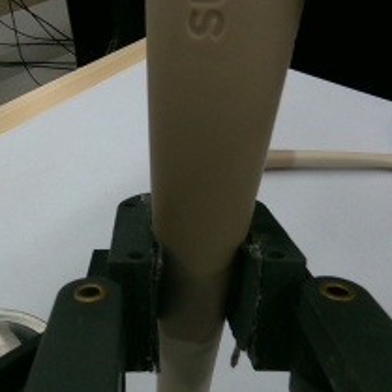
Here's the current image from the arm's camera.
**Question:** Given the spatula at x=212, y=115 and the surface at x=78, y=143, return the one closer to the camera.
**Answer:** The spatula at x=212, y=115.

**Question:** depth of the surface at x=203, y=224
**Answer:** 3.2in.

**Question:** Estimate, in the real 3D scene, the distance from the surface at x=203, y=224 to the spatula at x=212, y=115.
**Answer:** 0.9in.

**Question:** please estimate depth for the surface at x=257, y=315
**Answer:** 3.2in.

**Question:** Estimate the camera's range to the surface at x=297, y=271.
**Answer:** 3.1in.

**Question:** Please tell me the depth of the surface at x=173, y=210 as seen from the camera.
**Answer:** 3.2in.

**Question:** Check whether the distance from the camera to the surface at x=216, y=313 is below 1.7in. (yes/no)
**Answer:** No.

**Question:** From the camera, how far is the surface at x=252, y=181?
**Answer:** 3.1in.

